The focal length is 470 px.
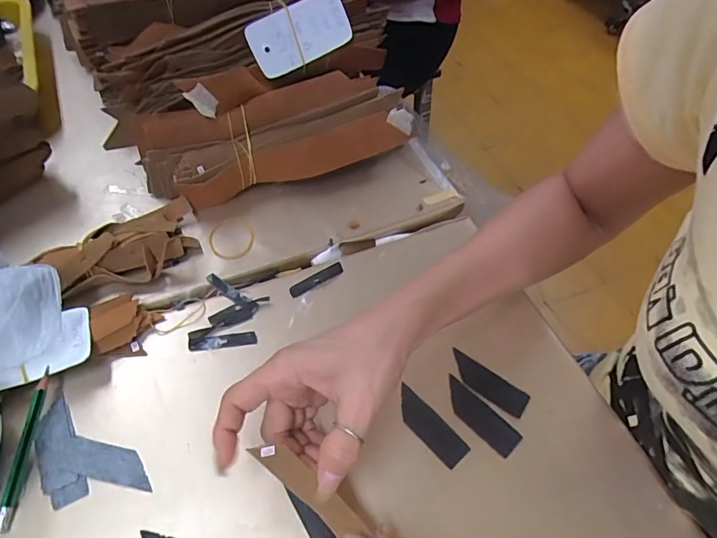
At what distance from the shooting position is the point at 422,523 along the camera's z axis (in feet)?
1.066

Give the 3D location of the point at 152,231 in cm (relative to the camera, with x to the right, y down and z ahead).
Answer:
(-17.9, -3.3, 39.9)

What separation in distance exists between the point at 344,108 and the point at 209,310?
0.783 feet

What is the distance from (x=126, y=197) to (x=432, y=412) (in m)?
0.348

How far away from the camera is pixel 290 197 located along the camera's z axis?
0.471 m

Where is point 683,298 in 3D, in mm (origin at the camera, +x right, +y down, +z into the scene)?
(149, 14, 228)

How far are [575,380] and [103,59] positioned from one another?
56.8 cm

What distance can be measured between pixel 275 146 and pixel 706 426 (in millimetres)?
369

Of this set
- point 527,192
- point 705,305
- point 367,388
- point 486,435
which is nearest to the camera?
point 705,305

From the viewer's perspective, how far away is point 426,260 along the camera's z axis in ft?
1.428

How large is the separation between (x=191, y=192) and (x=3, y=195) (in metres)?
0.176

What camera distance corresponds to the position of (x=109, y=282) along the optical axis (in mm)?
381

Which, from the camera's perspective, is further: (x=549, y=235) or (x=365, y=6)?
(x=365, y=6)

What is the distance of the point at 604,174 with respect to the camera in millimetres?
345

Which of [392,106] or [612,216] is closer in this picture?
[612,216]

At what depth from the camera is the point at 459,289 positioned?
330 mm

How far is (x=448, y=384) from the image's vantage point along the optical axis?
1.220 feet

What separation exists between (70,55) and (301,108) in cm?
36.0

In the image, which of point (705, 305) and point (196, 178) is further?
point (196, 178)

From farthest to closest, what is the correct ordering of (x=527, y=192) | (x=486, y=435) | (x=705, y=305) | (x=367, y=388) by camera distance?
(x=527, y=192) → (x=486, y=435) → (x=367, y=388) → (x=705, y=305)

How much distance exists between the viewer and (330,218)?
456mm

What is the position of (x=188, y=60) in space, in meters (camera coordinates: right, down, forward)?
(-0.160, -0.195, 0.432)

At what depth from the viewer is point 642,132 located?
28.4 cm
